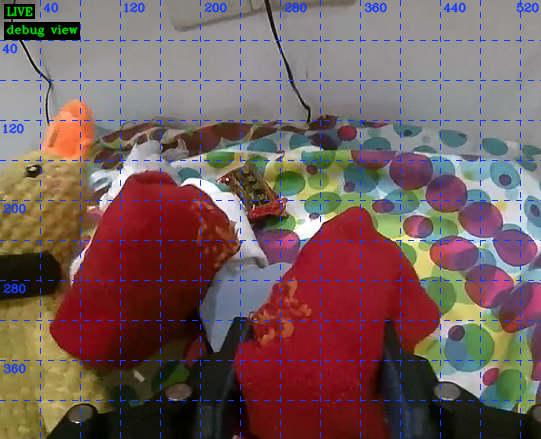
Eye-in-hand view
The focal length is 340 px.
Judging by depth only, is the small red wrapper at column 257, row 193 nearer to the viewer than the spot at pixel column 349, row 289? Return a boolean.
false
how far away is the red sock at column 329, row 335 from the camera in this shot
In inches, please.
3.4
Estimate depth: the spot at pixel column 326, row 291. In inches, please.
3.7
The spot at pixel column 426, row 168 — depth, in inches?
8.0
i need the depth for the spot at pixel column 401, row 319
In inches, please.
4.2
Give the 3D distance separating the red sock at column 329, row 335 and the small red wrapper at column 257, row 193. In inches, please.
5.8
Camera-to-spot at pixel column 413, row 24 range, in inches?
8.4
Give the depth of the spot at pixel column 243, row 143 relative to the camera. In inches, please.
10.5
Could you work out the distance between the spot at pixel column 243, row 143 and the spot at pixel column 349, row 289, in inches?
7.7
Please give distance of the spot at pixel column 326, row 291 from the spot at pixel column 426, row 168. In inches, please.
5.8
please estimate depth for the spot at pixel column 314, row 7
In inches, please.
9.1
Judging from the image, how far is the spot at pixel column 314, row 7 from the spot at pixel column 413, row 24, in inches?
3.1
